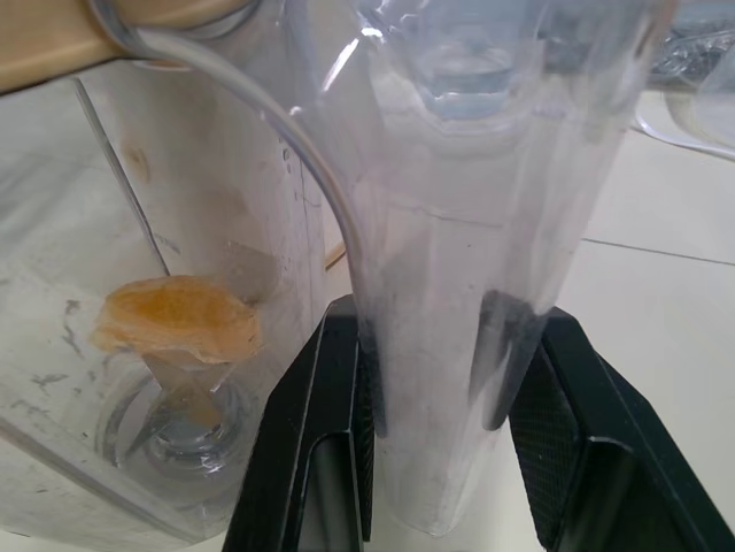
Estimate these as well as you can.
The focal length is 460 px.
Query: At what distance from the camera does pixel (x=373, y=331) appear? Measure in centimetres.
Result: 6.9 cm
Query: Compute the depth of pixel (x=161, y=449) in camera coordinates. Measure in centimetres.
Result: 11.8 cm
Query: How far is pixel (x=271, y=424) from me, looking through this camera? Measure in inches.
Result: 2.4 in
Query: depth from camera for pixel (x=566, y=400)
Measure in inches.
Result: 2.5 in
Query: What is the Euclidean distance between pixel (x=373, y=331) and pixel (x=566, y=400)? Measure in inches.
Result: 1.2 in
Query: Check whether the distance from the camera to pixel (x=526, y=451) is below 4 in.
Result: yes
